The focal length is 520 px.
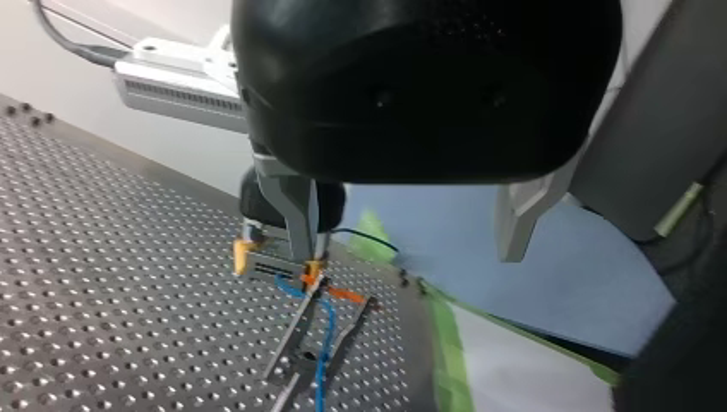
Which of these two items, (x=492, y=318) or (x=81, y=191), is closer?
(x=81, y=191)

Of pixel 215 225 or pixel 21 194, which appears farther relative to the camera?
pixel 215 225

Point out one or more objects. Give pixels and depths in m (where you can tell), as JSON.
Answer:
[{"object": "hanging cable", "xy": [328, 337]}, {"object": "connector", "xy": [270, 265], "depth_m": 0.376}]

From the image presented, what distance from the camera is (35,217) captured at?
460 mm

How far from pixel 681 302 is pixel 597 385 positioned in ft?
0.520

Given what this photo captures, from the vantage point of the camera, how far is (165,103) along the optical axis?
26.0cm

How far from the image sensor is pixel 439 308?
0.693 metres

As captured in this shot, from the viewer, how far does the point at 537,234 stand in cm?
103.8

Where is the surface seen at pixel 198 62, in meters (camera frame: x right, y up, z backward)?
(-0.084, 0.078, -0.256)

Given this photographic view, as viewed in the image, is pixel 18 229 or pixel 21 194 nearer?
pixel 18 229

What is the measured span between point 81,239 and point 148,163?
8.94 inches

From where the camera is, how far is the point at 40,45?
1.059 metres

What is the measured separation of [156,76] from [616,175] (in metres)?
1.209

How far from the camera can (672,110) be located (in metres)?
1.144

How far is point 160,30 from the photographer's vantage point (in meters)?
1.122

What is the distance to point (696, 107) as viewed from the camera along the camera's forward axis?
109.2 centimetres

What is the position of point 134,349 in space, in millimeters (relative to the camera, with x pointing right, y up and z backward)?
(-169, -91, -376)
